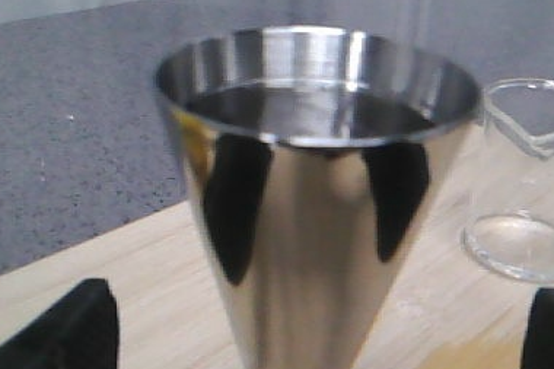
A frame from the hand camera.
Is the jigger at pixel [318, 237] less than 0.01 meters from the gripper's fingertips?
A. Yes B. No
B
